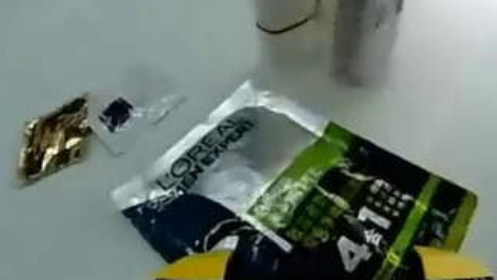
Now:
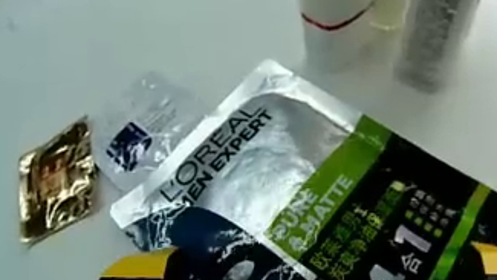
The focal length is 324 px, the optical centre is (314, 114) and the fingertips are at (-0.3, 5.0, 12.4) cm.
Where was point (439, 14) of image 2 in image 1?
[354, 17]
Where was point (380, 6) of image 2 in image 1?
[320, 18]
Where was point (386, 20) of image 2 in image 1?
[324, 29]
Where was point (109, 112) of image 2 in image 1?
[104, 90]
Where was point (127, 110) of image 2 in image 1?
[118, 88]
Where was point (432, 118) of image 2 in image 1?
[373, 111]
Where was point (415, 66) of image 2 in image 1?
[342, 63]
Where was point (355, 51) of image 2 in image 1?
[304, 54]
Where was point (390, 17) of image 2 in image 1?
[327, 26]
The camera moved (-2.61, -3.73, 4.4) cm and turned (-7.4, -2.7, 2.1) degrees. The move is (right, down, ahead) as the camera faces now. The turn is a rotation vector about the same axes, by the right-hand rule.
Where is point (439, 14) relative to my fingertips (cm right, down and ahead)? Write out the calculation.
Match in image 1: (354, 17)
Lens distortion: too large to triangulate
Depth: about 13.1 cm
Right of the camera: about 5.5 cm
Down from the camera: about -4.4 cm
Offset = (right, down, depth) - fingertips = (5.5, -4.4, 13.1) - (-0.3, 5.0, 12.4) = (5.8, -9.4, 0.7) cm
Between the fingers? no
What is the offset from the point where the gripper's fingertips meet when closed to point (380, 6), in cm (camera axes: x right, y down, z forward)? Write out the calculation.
Match in image 1: (320, 18)
Lens distortion: small
With the camera's turn undone = (320, 18) rotated by (7.4, 2.7, -2.1) degrees = (331, -30)
Parallax in x = 331 - 380 = -49 px
Pixels from centre = 331 - 314 = 17 px
Depth = (focal length * move right - pixels from centre * move ahead) / parallax = (324 * (-2.61) - 17 * 4.4) / (-49) = (-845.64 - 74.8) / (-49) = -920.44 / (-49) = 18.8 cm
Right of the camera: about 4.0 cm
Down from the camera: about -6.6 cm
Offset = (right, down, depth) - fingertips = (4.0, -6.6, 18.8) - (-0.3, 5.0, 12.4) = (4.3, -11.6, 6.4) cm
Between the fingers? no
